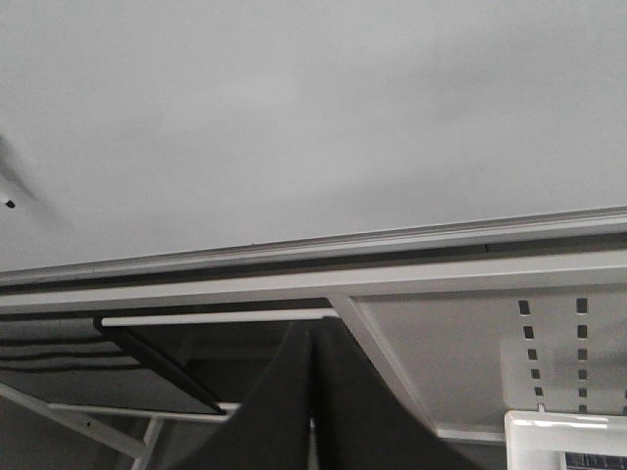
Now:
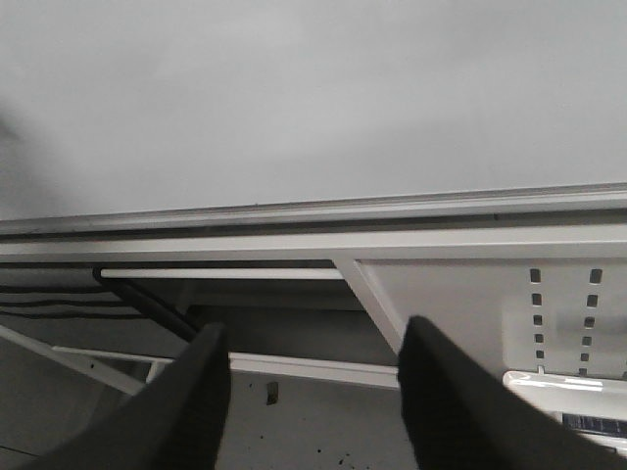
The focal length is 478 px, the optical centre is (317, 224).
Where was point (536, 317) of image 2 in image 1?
[530, 352]
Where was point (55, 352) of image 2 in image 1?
[51, 409]
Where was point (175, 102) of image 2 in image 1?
[178, 149]
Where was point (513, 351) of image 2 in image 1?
[512, 388]
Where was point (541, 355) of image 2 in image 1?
[540, 393]
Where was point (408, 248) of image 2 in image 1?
[399, 282]
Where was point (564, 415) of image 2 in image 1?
[567, 454]
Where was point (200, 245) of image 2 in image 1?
[199, 288]
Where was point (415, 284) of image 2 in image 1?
[410, 321]
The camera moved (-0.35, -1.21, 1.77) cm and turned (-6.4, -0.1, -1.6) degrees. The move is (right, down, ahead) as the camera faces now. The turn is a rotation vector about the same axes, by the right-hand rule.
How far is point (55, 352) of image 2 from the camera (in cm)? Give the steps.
Match in image 1: (51, 409)
Lens distortion: small
With the camera's turn undone = (51, 409) rotated by (6.4, 0.1, 1.6) degrees = (57, 343)
Disparity in y = 343 − 352 = -9 px, too small to triangulate
Depth ≈ 95.9 cm
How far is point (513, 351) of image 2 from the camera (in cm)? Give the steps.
Match in image 1: (512, 388)
Lens distortion: small
With the camera's turn undone = (512, 388) rotated by (6.4, 0.1, 1.6) degrees = (503, 336)
Disparity in y = 336 − 351 = -15 px
Pixels from centre = 336 − 224 = 112 px
Depth = (focal length × move down − pixels from centre × move ahead) ÷ disparity = (478 × (-1.21) − 112 × 1.77) ÷ (-15) = (-578.38 − 198.24) ÷ (-15) = -776.62 ÷ (-15) = 51.8 cm
